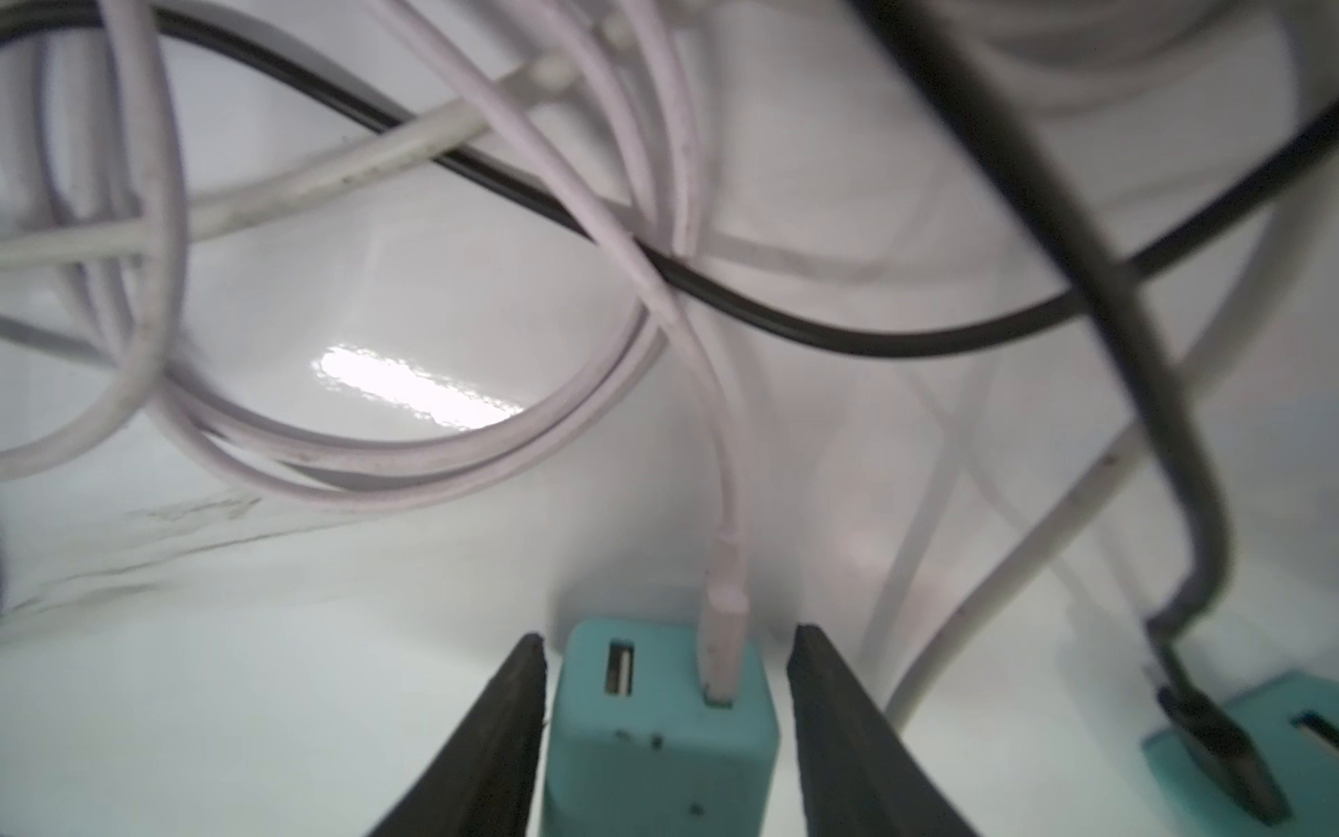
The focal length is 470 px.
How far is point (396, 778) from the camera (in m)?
0.115
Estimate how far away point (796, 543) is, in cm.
9.5
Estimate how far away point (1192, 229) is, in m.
0.072
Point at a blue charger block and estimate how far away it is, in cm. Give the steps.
Pixel: (662, 762)
Edges: (551, 725), (778, 744)
Apparent size = √((778 - 551)² + (744 - 725)²) = 228 px
Physical size ≈ 3.6 cm
Depth = focal length · physical size / apparent size = 470 · 3.6 / 228 = 7.4 cm
